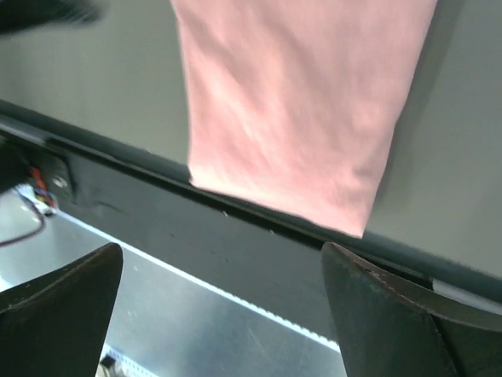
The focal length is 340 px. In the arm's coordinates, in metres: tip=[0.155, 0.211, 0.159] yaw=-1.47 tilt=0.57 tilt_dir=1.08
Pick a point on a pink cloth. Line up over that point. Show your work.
Pink cloth: pixel (298, 80)
Going straight down, the gripper lands at: (301, 151)
Gap right in the image ≈ -0.009 m
Gap up in the image ≈ 0.047 m
Image right, in the arm's axes = (cos(yaw), sin(yaw)) = (cos(-1.47), sin(-1.47)) = (0.101, -0.995)
Image up, in the arm's axes = (-sin(yaw), cos(yaw)) = (0.995, 0.101)
Move = gap right × image right + gap up × image up = -0.009 × (0.101, -0.995) + 0.047 × (0.995, 0.101) = (0.046, 0.014) m
New position = tip + move = (0.155, 0.211) + (0.046, 0.014) = (0.201, 0.225) m
Length of the move = √(0.046² + 0.014²) = 0.048 m
Lined up to begin with (within 0.02 m)? 0.048 ≥ 0.02, so no
